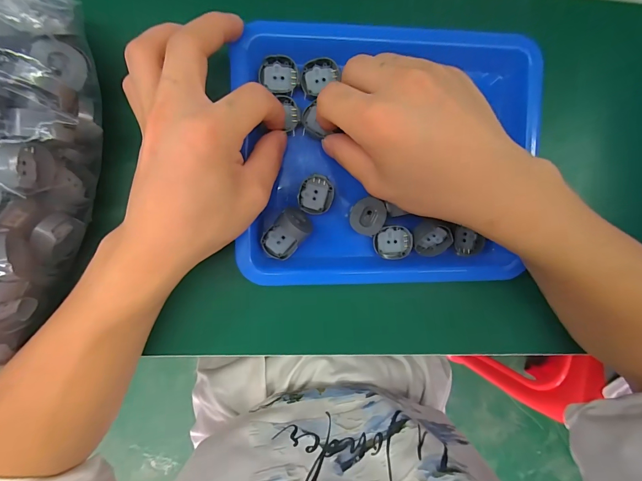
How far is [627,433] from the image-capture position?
0.659 feet

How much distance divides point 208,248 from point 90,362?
0.097 m

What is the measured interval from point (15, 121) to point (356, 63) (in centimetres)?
18.6

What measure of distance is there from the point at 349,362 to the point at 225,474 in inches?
6.51

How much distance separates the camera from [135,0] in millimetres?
247

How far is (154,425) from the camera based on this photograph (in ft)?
3.158

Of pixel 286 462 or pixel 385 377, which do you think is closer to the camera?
pixel 286 462

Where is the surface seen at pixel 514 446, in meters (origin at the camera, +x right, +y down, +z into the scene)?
(0.644, 0.687, 1.067)

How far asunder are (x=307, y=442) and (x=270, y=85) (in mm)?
282

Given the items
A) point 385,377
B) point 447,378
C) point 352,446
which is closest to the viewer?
point 352,446

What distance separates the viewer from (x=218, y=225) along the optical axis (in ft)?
0.586

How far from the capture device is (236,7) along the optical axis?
282 millimetres

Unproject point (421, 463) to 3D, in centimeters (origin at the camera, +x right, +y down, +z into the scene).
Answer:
(7.2, 16.0, 22.9)

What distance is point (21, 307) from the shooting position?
0.656 feet

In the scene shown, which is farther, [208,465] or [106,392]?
[208,465]

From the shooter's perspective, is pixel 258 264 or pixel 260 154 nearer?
pixel 260 154

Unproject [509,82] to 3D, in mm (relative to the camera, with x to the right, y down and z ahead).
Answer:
(140, -118, 237)

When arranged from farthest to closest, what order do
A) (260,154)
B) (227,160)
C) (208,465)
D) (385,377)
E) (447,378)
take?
1. (447,378)
2. (385,377)
3. (208,465)
4. (260,154)
5. (227,160)

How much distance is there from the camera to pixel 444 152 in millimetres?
159

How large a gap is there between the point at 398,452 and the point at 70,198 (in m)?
0.289

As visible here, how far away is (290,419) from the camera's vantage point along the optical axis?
0.282m

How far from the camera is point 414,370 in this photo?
1.244 ft

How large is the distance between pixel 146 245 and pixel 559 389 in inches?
31.91
